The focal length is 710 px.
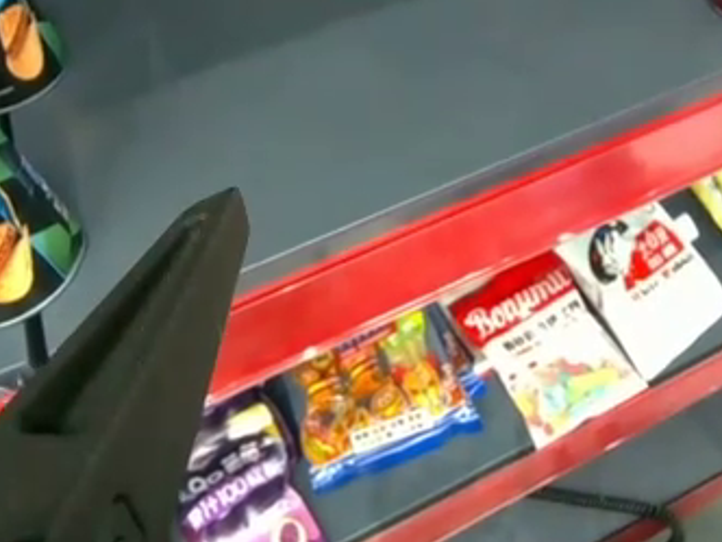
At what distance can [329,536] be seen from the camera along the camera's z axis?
2.148 ft

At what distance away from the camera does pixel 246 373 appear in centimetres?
32.2

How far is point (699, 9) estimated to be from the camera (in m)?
0.358

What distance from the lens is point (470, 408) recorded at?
66.6 centimetres

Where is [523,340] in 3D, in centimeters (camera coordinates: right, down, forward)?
(15.8, 6.8, 68.2)

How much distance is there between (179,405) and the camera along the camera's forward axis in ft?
0.342

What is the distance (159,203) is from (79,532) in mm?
283

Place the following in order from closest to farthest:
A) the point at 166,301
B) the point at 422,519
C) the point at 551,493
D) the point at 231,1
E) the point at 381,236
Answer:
the point at 166,301
the point at 381,236
the point at 231,1
the point at 422,519
the point at 551,493

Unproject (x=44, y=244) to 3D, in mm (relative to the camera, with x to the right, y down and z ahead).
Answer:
(-127, -11, 316)

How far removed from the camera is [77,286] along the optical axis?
1.087 ft

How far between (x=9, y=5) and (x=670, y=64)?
0.331 meters

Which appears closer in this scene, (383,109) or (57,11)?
(383,109)

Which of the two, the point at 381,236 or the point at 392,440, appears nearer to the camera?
the point at 381,236

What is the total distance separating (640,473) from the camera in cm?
100.7

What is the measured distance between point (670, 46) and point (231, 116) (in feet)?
0.744

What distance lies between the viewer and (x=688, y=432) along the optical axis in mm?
1022

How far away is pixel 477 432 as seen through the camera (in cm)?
67.3

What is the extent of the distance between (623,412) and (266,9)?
0.494 metres

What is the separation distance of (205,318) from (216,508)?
60.2 cm

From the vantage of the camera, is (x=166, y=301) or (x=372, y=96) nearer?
(x=166, y=301)

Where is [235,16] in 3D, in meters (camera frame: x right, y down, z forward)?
(-0.070, -0.145, 0.421)

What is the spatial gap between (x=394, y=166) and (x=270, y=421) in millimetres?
426

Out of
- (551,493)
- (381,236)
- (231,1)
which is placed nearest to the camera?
(381,236)
